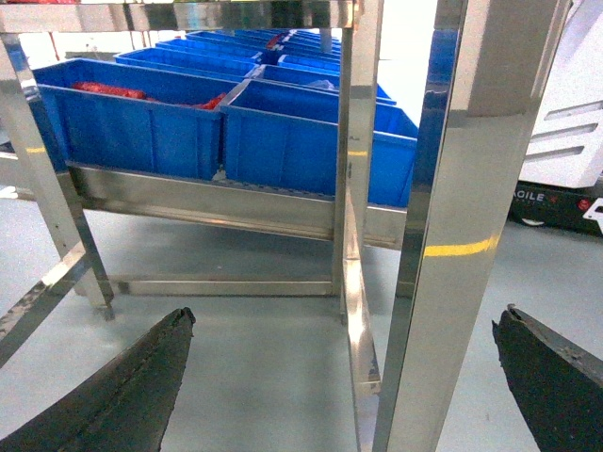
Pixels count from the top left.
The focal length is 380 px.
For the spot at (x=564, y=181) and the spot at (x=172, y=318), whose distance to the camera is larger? spot at (x=564, y=181)
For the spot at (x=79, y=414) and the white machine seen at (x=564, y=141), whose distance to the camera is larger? white machine seen at (x=564, y=141)
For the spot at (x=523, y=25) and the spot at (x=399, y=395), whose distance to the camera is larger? spot at (x=399, y=395)
